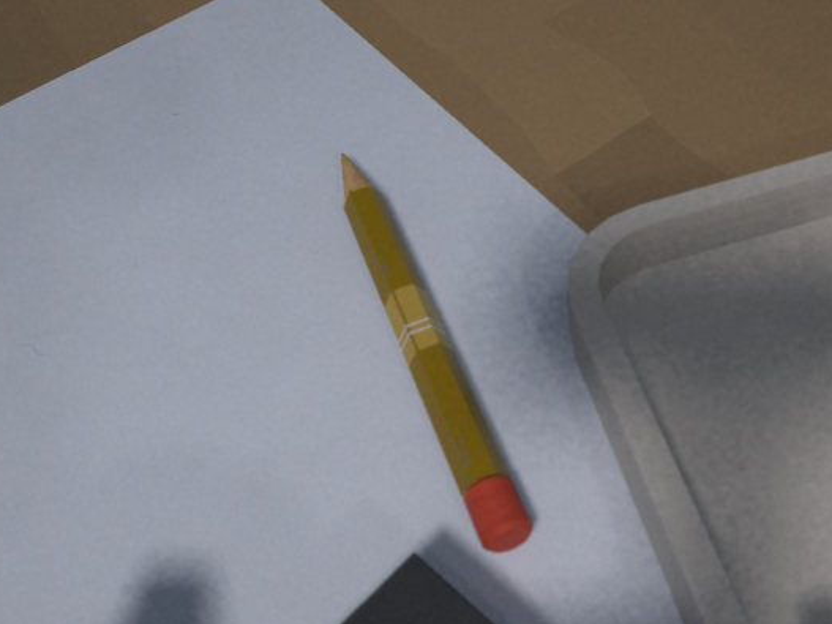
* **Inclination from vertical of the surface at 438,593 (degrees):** 90
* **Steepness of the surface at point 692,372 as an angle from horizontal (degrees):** 0
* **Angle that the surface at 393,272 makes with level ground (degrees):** 1
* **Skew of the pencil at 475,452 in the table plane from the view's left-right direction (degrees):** 72
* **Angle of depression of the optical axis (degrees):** 50
